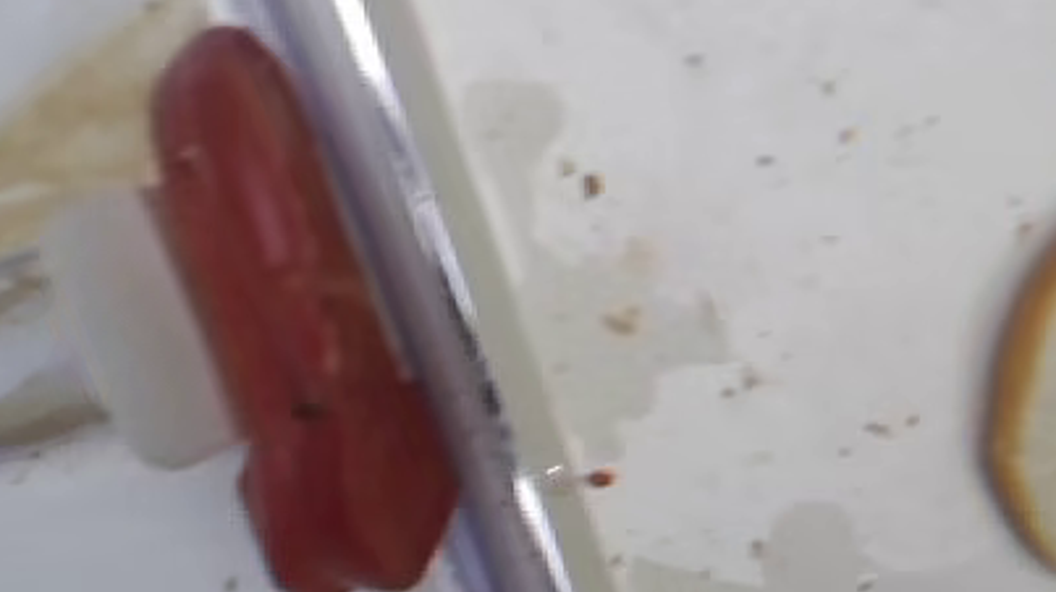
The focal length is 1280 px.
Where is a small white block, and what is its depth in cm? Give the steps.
Pixel: (153, 360)
Edge pixels: (79, 198), (184, 466)
Span in the image = sqrt((184 - 79)**2 + (466 - 198)**2) = 288 px
Actual span ~ 4.0 cm
Depth = focal length * actual span / span in the image = 1280 * 4.0 / 288 = 17.8 cm
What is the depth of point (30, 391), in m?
0.23
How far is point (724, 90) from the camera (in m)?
0.22
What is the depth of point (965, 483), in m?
0.24
